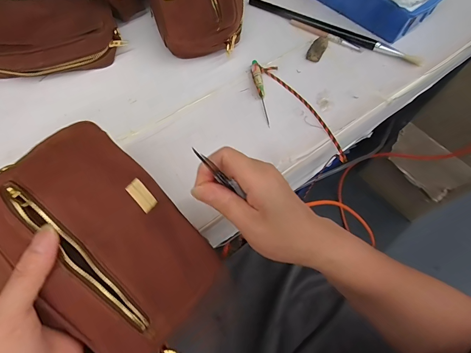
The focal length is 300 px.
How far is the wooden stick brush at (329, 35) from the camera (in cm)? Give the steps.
Edges: (289, 21), (362, 50)
Real span across the line of sight: about 13.0 cm
Span in pixels = sqrt((362 - 289)^2 + (50 - 21)^2) = 79 px
Depth = focal length * real span / span in pixels = 300 * 13.0 / 79 = 49.4 cm
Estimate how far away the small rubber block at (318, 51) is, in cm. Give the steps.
Edges: (324, 36), (310, 61)
Real span across the line of sight: about 4.6 cm
Span in pixels = sqrt((324 - 310)^2 + (61 - 36)^2) = 29 px
Depth = focal length * real span / span in pixels = 300 * 4.6 / 29 = 47.6 cm
